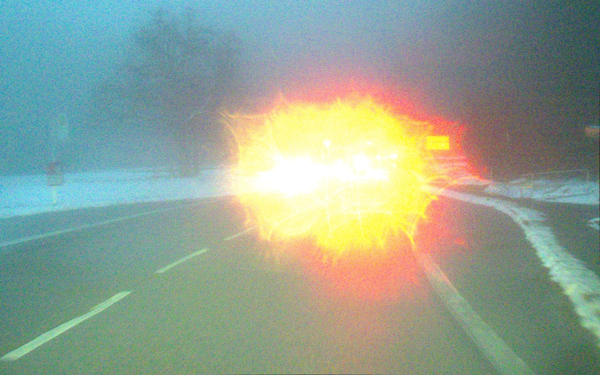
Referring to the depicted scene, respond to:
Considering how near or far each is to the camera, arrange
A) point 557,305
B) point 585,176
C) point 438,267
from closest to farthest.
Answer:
1. point 557,305
2. point 438,267
3. point 585,176

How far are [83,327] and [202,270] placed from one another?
496cm

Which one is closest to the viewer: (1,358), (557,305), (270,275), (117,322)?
(1,358)

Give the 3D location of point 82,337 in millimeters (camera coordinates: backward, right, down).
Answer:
(-8971, -1808, 1282)

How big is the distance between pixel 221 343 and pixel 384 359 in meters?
1.39

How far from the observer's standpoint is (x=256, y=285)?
13297mm

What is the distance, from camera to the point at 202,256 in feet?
54.6

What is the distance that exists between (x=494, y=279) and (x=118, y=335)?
709 cm

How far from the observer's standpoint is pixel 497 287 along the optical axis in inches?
535

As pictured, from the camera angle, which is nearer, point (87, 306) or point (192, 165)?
point (87, 306)

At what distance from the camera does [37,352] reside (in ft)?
27.2

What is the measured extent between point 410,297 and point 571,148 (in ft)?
133

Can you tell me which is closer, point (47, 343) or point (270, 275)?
point (47, 343)

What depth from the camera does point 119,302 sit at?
11174 mm

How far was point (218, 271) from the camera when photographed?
14502 millimetres

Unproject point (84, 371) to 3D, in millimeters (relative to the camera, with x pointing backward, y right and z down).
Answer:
(-7591, -1512, 1320)

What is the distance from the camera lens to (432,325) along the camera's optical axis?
404 inches

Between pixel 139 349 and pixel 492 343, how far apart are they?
10.0ft

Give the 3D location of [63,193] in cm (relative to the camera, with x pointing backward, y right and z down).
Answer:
(-3404, -744, 31)

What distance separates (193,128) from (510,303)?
5086cm

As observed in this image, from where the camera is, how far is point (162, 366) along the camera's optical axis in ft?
25.8

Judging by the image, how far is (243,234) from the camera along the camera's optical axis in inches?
843

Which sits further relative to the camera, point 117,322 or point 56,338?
point 117,322
